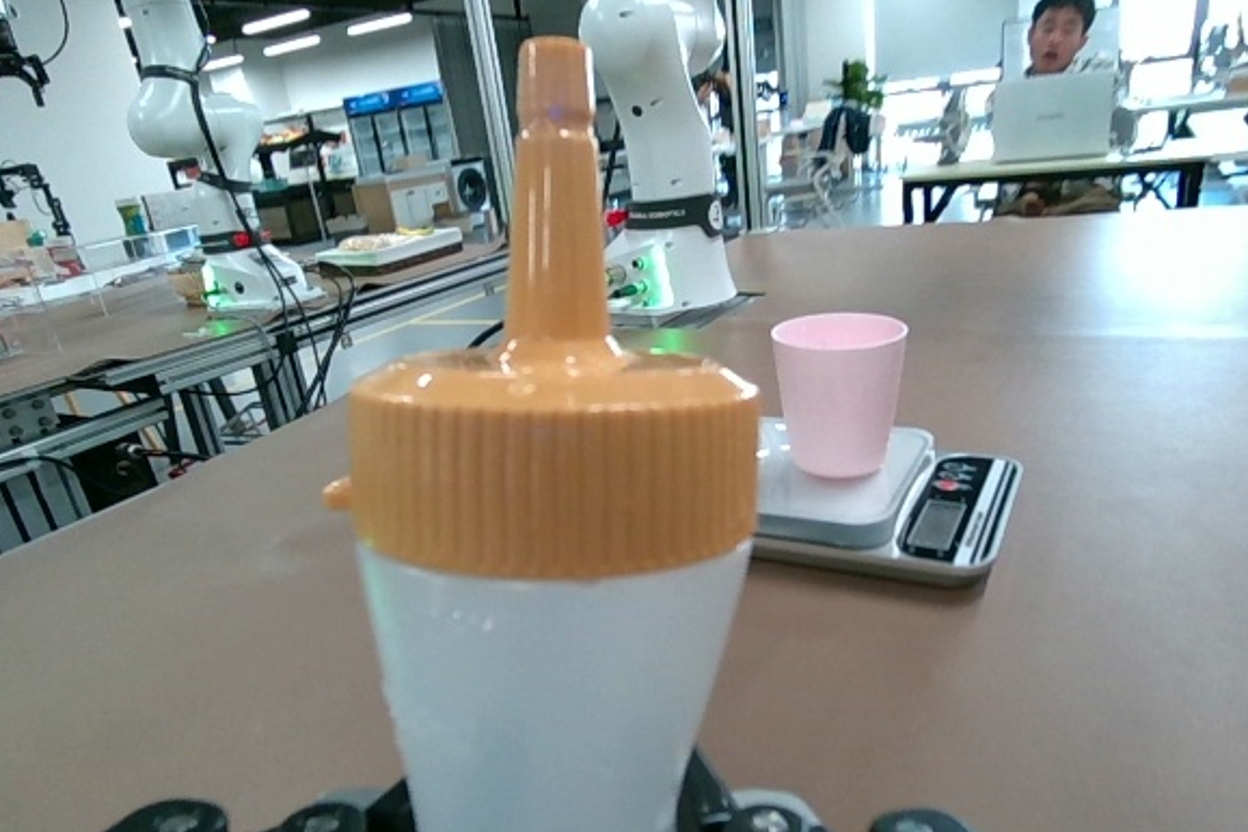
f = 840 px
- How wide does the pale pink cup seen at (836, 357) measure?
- about 6.5 centimeters
